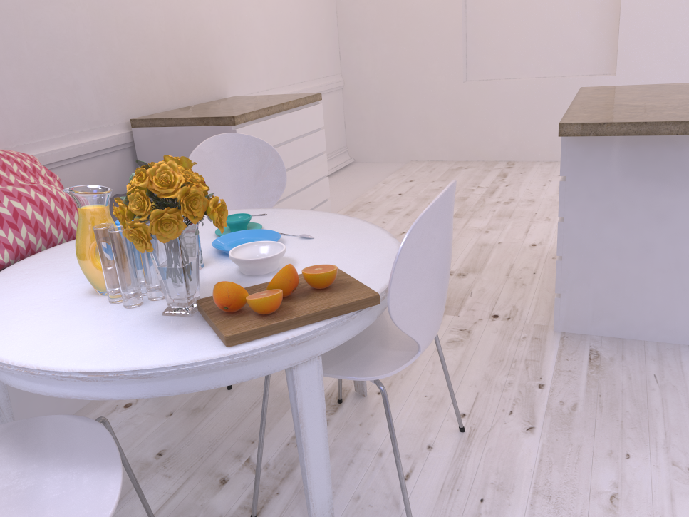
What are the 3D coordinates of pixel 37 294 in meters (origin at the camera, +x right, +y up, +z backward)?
(-0.77, -0.09, -1.57)

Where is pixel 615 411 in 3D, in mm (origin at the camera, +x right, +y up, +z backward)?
(853, -483, -1998)

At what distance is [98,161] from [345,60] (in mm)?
3254

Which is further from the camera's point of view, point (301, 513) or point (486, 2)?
point (486, 2)

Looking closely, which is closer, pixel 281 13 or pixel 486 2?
pixel 281 13

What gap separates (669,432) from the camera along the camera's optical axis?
74.0 inches

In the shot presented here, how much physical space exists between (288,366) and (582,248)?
4.96ft

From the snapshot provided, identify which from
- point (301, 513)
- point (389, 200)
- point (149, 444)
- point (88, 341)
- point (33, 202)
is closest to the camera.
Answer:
point (88, 341)

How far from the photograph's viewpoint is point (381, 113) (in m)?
5.95

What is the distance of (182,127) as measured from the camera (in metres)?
3.25

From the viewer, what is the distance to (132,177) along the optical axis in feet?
4.37

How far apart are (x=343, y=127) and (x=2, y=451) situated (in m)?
5.13

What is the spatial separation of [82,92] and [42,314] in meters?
1.99

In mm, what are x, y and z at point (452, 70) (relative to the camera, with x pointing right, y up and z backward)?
(945, 1647, -5568)

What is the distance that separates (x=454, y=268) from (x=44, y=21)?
2.28 meters

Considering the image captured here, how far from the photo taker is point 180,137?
10.7 ft

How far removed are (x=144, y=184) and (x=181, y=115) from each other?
2.21 meters

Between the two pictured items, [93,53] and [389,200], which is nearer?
[93,53]

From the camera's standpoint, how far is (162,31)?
362 centimetres

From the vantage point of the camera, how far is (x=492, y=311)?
2754 millimetres

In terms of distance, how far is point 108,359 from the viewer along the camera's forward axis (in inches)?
47.8

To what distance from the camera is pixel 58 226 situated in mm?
2392

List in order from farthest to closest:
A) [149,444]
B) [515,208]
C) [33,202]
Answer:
[515,208] > [33,202] > [149,444]
